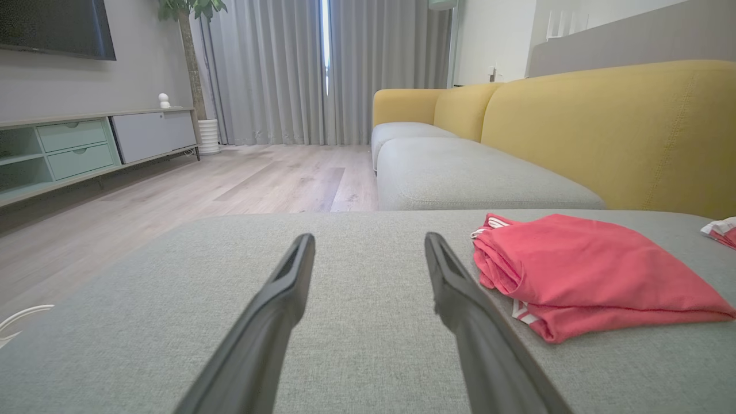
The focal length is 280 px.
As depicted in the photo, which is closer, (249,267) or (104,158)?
(249,267)

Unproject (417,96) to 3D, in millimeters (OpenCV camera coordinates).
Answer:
(468, -1161, 2660)

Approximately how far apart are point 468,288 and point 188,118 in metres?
3.101

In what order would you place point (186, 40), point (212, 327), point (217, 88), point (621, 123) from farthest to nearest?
point (217, 88) → point (186, 40) → point (621, 123) → point (212, 327)

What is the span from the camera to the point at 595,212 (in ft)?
1.666

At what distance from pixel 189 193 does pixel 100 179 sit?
2.272 ft

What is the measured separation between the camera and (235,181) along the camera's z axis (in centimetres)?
201.3

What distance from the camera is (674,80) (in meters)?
0.590

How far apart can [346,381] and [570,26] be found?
216.3 cm

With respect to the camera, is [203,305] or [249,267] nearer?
[203,305]

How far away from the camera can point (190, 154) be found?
9.756 ft

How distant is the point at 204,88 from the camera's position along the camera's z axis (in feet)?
10.943

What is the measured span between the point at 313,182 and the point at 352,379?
189.1 cm

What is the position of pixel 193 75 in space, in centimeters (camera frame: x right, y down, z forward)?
(-176.9, -146.0, 278.6)

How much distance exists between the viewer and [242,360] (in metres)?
0.058

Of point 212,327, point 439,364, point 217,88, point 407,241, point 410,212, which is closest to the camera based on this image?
point 439,364

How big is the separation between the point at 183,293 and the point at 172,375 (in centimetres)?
10.3

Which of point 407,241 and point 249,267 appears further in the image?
point 407,241

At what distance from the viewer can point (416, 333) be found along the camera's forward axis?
0.232 meters

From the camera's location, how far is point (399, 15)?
3154 millimetres

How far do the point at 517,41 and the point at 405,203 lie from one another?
1.789m

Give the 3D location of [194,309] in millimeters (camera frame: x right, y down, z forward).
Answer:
(-165, 86, 262)

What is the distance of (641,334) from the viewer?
0.225m
